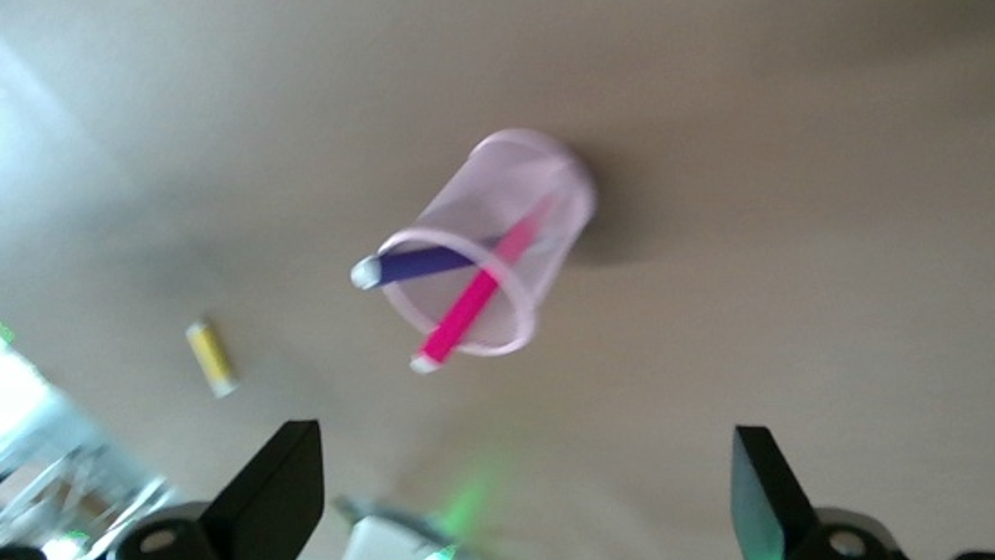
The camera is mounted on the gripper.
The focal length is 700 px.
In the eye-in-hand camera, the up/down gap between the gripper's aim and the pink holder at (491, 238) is 0.012 metres up.
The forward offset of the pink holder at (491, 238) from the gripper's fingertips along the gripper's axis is 0.186 metres.
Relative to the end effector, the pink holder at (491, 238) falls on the left.
